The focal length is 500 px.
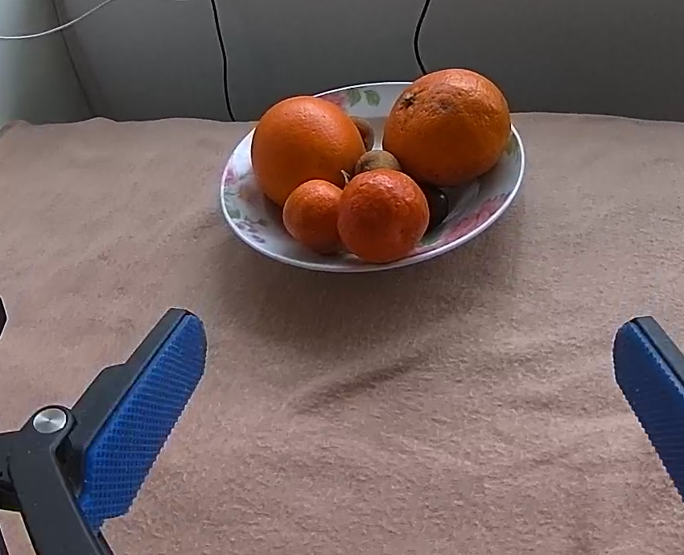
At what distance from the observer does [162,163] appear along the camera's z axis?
1.208 ft

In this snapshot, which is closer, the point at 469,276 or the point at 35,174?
the point at 469,276

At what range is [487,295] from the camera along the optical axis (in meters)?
0.237

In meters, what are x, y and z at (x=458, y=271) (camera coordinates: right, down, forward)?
(0.060, -0.002, 0.252)

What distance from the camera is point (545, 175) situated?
0.947ft

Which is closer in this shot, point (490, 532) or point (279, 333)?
point (490, 532)

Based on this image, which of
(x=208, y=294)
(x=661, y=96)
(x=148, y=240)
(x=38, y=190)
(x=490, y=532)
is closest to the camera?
(x=490, y=532)

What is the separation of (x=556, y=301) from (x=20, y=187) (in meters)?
0.443

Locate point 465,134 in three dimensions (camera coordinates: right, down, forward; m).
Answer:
(0.061, -0.071, 0.234)

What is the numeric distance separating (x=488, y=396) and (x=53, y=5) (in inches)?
26.87

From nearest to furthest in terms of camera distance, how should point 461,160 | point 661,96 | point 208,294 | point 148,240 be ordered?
point 461,160
point 208,294
point 148,240
point 661,96

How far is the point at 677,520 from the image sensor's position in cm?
14.0

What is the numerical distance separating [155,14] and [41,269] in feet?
1.129

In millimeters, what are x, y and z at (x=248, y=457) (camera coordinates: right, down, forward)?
(-41, 77, 198)

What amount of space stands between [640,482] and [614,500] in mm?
13

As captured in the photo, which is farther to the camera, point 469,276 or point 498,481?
point 469,276

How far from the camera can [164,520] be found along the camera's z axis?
0.599 ft

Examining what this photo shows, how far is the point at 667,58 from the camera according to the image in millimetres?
382

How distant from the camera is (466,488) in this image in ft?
0.575

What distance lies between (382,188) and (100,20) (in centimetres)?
52.6

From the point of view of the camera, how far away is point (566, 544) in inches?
5.86

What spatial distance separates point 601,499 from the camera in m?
0.155

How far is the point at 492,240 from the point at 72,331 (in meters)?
0.250
